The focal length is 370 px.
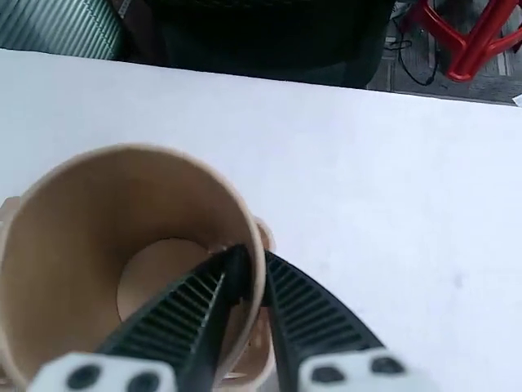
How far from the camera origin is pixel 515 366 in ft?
0.921

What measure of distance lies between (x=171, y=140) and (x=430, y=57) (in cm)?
104.6

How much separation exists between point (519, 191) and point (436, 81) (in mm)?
888

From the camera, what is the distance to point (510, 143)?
0.339 m

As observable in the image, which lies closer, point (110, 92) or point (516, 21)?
point (110, 92)

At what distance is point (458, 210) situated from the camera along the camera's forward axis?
321 millimetres

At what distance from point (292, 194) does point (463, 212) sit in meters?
0.147

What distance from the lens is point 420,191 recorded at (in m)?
0.327

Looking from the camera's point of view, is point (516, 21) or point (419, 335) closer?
point (419, 335)

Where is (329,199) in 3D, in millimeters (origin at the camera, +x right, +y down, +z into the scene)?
(64, 9, 326)

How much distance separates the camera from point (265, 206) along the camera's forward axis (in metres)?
0.324

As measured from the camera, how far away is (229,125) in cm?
35.3

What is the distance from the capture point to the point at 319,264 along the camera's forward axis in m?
0.307

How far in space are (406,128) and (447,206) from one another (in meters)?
0.079

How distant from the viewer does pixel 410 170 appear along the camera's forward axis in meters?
0.334

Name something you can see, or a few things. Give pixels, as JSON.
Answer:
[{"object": "red stool", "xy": [468, 61]}, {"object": "brown paper cup", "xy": [123, 246]}]

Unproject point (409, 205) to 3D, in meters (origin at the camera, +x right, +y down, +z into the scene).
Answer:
(0.133, 0.014, 0.323)
